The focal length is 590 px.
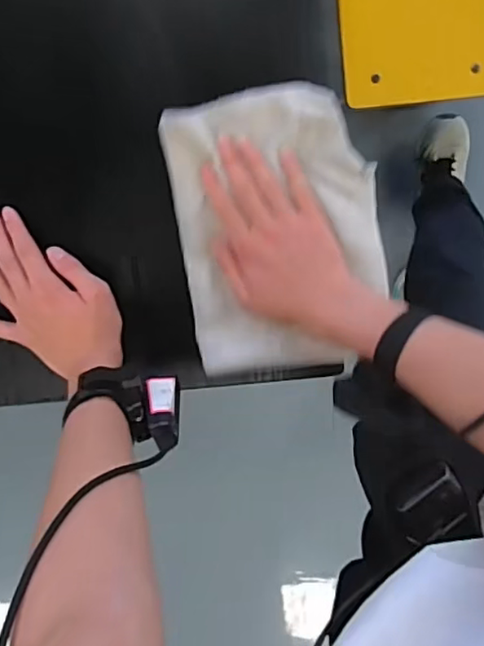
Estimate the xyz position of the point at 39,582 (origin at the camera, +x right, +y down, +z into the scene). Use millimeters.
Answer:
(-112, 141, 362)

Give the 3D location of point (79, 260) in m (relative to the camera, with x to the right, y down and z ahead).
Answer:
(-0.152, -0.061, 0.558)

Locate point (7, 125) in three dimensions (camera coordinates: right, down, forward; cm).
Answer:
(-22.2, -18.9, 54.6)

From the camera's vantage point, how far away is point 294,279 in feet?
1.675

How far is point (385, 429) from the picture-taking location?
467 millimetres

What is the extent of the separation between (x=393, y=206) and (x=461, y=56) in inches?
18.62

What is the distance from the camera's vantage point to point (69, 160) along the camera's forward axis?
0.550 m

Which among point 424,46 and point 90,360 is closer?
point 90,360

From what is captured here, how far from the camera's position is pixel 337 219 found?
52.9cm

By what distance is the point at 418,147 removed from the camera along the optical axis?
1.158m

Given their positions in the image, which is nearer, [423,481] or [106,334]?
[423,481]

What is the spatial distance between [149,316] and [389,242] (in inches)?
32.62

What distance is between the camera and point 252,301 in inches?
20.79

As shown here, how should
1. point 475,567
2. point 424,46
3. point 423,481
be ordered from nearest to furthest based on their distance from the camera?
point 475,567 → point 423,481 → point 424,46

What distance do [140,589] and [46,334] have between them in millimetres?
273

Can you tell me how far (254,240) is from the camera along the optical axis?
52.0 centimetres

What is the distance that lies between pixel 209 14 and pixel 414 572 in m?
0.462

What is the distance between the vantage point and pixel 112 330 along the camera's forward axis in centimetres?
55.8

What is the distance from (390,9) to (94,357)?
63.6cm

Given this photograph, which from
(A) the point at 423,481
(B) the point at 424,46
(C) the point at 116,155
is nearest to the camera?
(A) the point at 423,481

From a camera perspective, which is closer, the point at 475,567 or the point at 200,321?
the point at 475,567

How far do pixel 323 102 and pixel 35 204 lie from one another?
287mm

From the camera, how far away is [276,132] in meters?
0.500
